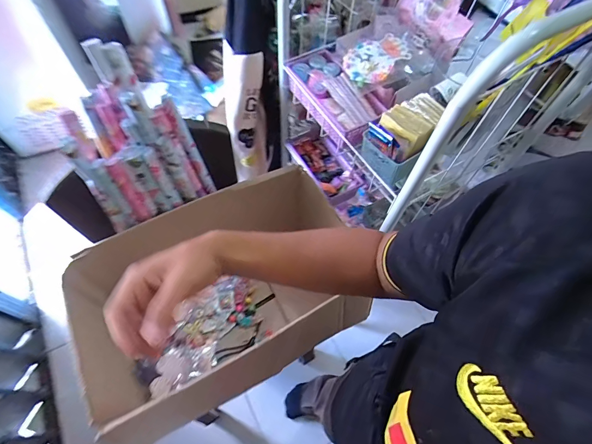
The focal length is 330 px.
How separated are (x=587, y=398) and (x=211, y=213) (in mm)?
839

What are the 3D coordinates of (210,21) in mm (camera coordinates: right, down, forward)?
(-551, -1293, 2141)

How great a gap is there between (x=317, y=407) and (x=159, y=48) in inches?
76.24

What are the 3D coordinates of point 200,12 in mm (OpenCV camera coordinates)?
(-614, -1350, 2142)

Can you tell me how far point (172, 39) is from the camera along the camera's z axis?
1888mm

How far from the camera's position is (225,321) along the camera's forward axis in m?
0.888

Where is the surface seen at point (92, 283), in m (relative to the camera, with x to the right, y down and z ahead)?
(-0.446, 0.134, 0.727)

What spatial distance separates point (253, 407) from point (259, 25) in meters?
1.224

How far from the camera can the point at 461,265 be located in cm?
23.1

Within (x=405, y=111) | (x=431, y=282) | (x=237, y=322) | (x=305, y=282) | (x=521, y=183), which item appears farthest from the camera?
(x=237, y=322)

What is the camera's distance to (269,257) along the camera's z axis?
1.340ft

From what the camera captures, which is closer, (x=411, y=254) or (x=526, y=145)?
(x=411, y=254)

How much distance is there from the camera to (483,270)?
20.8 cm

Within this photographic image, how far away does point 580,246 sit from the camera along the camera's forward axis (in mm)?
165

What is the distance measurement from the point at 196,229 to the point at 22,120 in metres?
1.270

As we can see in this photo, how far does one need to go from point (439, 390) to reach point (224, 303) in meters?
0.738

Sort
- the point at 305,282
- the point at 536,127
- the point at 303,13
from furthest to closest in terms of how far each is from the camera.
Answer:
1. the point at 303,13
2. the point at 536,127
3. the point at 305,282

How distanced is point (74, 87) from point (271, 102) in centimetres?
113.5

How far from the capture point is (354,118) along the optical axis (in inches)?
27.94

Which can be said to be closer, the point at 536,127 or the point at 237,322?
the point at 536,127

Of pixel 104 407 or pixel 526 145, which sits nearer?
pixel 104 407

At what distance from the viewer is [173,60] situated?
1866mm

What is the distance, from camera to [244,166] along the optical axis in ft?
3.320
